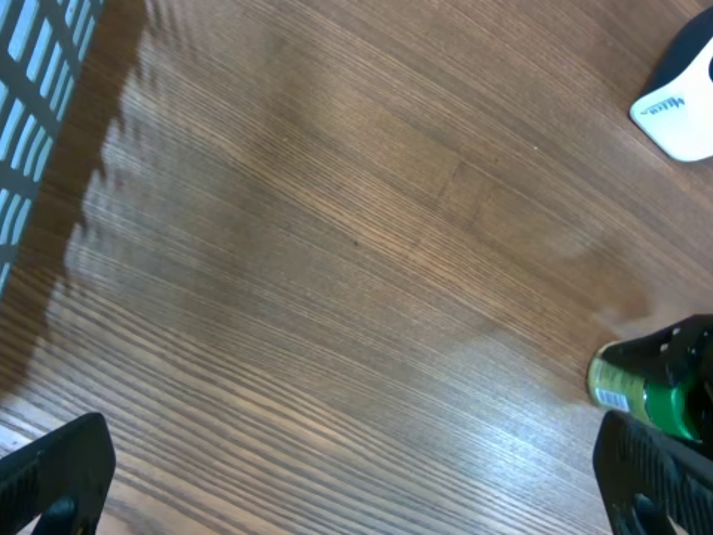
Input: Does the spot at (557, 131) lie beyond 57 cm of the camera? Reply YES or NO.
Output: NO
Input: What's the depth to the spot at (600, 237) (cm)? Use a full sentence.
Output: The distance between the lens and the spot at (600, 237) is 43.6 cm.
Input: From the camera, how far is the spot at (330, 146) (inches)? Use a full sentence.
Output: The camera is separated from the spot at (330, 146) by 14.3 in.
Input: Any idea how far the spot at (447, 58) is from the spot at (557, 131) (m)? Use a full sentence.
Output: The actual distance between the spot at (447, 58) and the spot at (557, 131) is close to 0.119 m.
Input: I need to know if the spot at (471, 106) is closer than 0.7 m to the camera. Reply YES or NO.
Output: YES
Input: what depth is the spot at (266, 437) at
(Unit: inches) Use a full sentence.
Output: From the lens, the spot at (266, 437) is about 13.7 in away.
